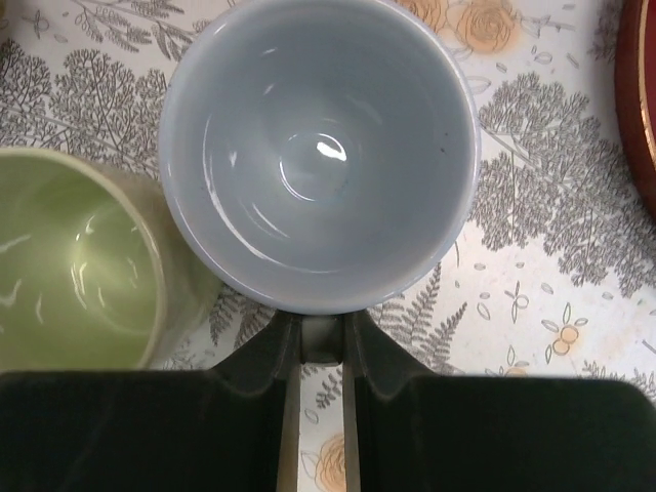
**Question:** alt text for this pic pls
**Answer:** Gripper jaws at a pale blue-grey round vessel beside a green one on a floral-patterned surface.

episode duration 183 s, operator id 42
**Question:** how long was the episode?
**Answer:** 183 s

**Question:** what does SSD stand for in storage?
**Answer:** Solid-state drive

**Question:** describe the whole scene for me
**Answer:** A pale blue-grey cup or bowl sits right in front of the dark gripper jaws, seen from above. A green cup is to its left and a red item with a curved rim is partly visible at the right edge. They're on a white surface printed with leaves, branches and orange flowers.

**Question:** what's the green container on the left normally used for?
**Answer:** Holding drinks

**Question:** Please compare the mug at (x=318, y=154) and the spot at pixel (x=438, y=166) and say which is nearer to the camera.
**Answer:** the spot at pixel (x=438, y=166)

